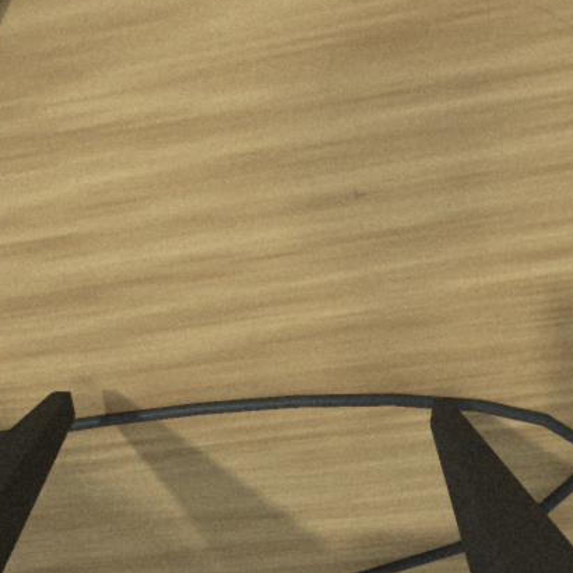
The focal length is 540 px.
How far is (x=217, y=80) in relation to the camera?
0.125 m

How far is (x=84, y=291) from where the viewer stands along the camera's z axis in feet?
0.494

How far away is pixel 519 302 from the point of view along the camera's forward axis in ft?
0.481

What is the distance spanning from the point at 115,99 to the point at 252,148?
3.3 cm

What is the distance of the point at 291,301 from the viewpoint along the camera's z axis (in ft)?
0.490

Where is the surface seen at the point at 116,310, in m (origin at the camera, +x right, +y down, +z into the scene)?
(-0.048, 0.007, 0.153)

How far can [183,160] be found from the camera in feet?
0.436

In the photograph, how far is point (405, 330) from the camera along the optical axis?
0.499ft

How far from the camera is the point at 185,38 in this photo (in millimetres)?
121

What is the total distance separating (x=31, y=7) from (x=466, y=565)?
8.50 inches

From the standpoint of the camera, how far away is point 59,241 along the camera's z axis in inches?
5.67

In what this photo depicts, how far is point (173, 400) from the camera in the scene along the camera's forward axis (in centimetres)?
16.6

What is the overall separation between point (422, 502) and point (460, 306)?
0.076 metres

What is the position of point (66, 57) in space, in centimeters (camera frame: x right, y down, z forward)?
(-4.9, -5.1, 12.4)

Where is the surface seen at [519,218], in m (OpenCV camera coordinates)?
(0.058, -0.017, 0.136)
